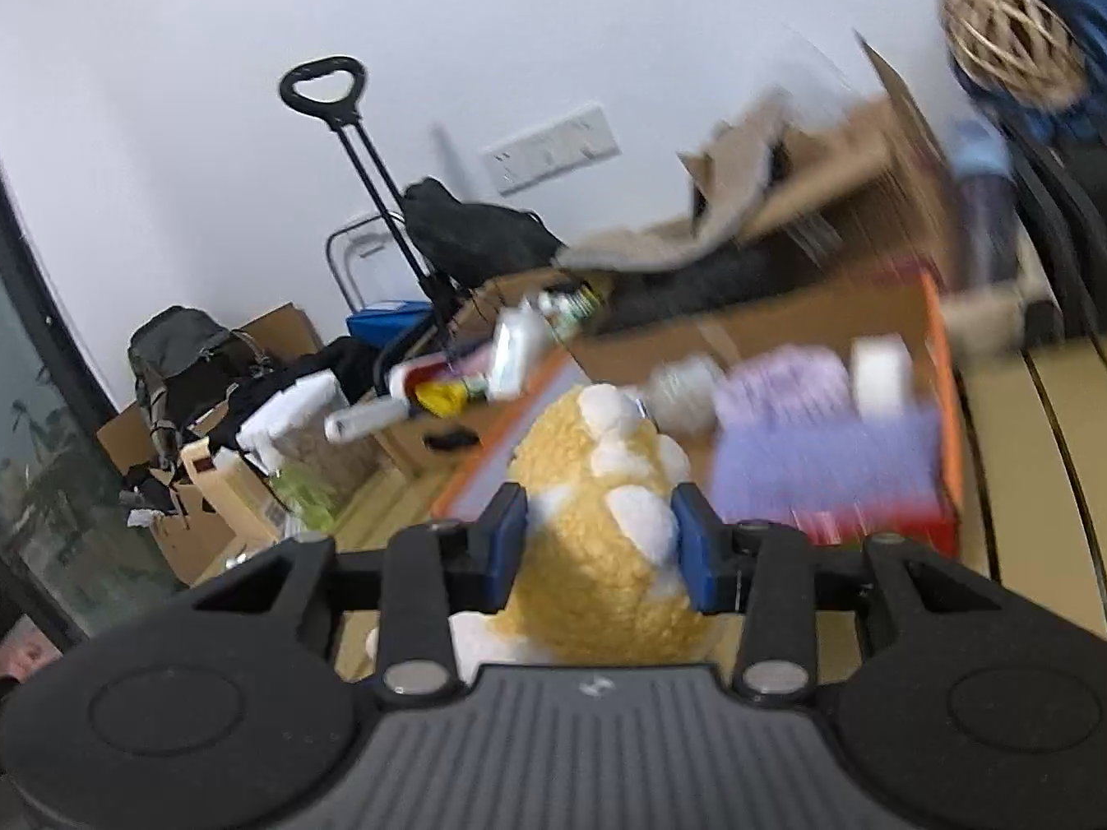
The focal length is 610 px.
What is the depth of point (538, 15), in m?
0.909
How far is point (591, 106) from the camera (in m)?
0.973
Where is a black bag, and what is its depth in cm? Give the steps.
Position in the image: (466, 241)
Endpoints: (460, 283), (487, 204)
Apparent size = √((487 − 460)² + (283 − 204)²) = 83 px
Actual size ≈ 13.3 cm
Distance = focal length × actual size ÷ apparent size = 610 × 13.3 ÷ 83 = 97.7 cm
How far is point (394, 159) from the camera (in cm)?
115.2
